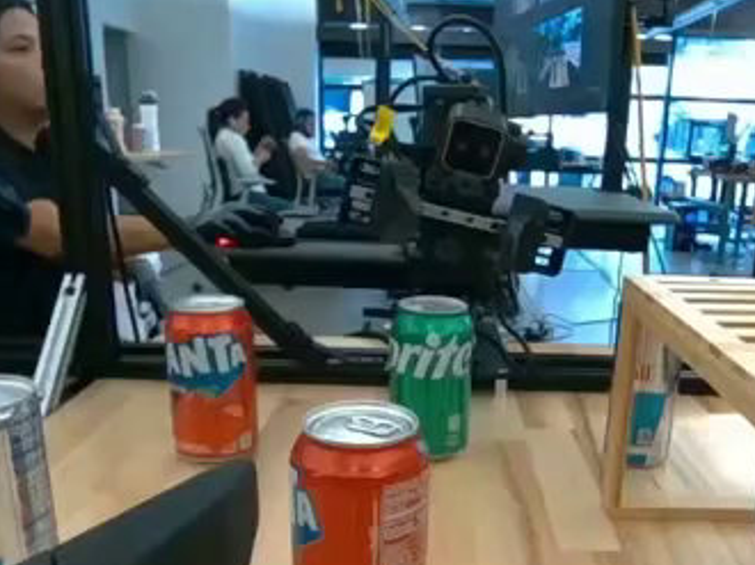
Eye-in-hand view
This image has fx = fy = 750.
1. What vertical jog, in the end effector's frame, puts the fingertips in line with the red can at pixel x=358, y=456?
down by 9.6 centimeters
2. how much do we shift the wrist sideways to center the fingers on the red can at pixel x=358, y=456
left by 5.0 centimeters
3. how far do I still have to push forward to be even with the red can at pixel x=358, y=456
19.1 centimeters
